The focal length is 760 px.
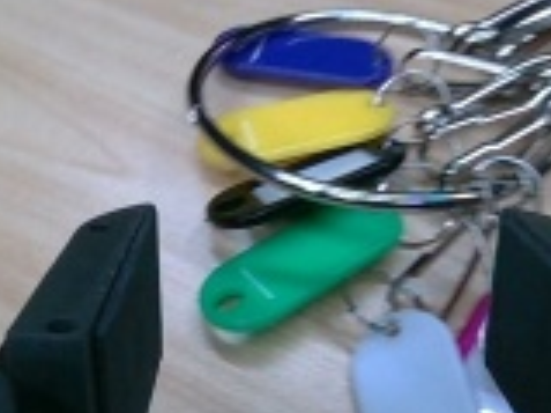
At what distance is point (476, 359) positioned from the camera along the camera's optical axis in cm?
13.7

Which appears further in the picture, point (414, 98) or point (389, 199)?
point (414, 98)

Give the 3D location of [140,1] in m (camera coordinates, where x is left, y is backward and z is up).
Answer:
(0.039, -0.219, 0.059)

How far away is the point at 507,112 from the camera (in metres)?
0.174

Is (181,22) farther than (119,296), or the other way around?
(181,22)

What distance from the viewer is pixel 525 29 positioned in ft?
0.627

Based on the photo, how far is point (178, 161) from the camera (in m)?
0.183

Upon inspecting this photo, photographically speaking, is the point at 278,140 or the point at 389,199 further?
the point at 278,140

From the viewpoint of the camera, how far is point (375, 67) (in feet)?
0.630

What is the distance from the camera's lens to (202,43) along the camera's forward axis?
20.8 centimetres

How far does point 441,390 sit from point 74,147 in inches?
4.20

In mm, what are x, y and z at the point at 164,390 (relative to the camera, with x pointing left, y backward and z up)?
(22, -148, -37)

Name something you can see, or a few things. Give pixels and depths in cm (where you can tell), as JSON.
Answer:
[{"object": "metal ring", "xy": [396, 196]}, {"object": "green tag", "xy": [296, 272], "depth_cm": 15.4}]

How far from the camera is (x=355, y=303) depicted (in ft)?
0.513

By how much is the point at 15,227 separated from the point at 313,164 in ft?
0.231

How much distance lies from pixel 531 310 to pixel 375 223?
0.069 meters

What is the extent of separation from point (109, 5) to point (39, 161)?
59 mm

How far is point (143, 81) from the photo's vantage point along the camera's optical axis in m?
0.200
